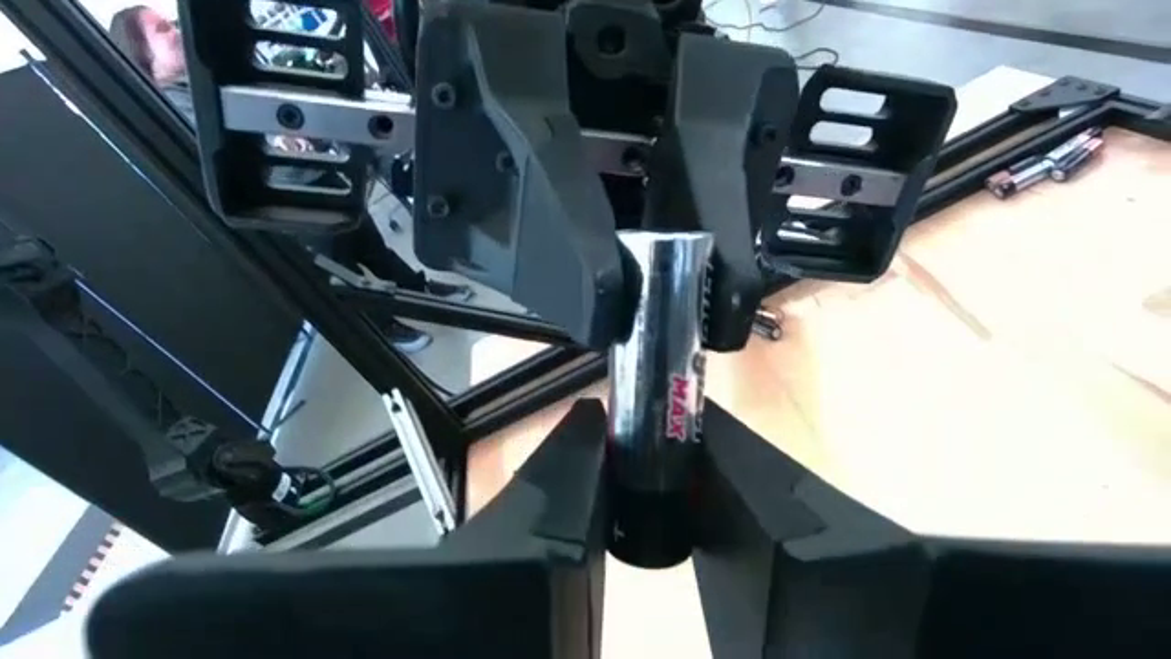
Roughly how long would you say the black-and-copper battery at [655, 359] is?
a. 4.9 centimeters
b. 20.1 centimeters
c. 40.6 centimeters
d. 9.9 centimeters

a

How wide is the black-and-copper battery at [655, 359], for grasping purposes?
a. 2.8 centimeters
b. 1.3 centimeters

b

